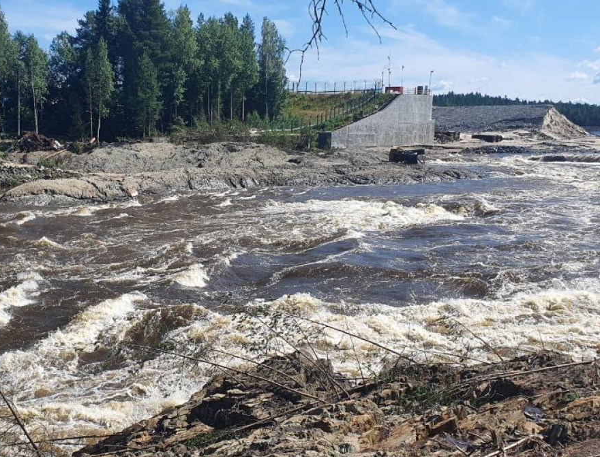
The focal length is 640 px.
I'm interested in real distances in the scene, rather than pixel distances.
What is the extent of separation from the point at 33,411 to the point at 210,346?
2.68 metres

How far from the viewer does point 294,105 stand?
68302mm

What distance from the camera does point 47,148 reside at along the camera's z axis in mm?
36378

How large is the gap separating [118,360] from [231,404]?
3.30 meters

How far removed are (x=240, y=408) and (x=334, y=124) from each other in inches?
1782

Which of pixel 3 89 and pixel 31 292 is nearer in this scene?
pixel 31 292

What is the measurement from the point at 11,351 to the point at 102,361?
1.50 metres

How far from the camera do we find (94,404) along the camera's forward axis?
301 inches

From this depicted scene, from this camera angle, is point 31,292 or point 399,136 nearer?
point 31,292

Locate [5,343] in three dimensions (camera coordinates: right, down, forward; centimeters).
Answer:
(-458, 179, 981)

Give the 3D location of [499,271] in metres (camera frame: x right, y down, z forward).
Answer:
(4.32, 0.93, 14.08)

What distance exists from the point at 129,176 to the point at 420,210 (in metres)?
13.0

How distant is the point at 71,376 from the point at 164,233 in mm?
10354

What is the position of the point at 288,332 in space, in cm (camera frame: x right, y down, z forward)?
(-18, 163, 1004)

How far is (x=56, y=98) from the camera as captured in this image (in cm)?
5017

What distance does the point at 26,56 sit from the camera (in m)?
46.0

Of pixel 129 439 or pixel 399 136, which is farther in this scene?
pixel 399 136

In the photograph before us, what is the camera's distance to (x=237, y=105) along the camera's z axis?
55.2m

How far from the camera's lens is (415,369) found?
6853 mm

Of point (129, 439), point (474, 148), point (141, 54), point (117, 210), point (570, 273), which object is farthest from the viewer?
point (474, 148)

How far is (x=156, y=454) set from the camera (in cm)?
545

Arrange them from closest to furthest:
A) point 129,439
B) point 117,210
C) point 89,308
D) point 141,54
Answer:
point 129,439 < point 89,308 < point 117,210 < point 141,54

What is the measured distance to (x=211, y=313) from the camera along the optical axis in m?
11.1
